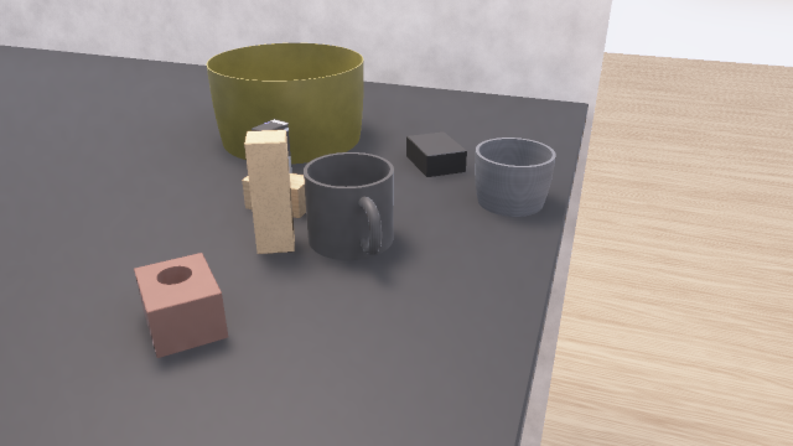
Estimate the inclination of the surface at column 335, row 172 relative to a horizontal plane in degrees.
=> 90 deg
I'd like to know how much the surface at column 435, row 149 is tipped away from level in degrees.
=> 2 deg
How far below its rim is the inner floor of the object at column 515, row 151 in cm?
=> 4.8 cm
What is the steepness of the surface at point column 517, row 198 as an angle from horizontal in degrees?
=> 82 deg
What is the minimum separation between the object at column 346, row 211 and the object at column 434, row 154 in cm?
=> 11.7 cm
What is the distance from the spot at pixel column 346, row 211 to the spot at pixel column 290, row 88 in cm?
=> 22.5 cm
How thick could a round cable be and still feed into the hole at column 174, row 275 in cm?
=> 2.5 cm
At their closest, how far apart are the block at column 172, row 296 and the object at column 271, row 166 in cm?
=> 6.7 cm
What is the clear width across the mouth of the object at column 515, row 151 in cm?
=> 7.2 cm
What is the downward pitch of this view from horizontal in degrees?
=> 28 deg
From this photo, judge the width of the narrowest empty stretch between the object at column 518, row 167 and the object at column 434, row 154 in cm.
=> 4.6 cm
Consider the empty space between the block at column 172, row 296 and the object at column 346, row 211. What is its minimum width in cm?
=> 10.2 cm
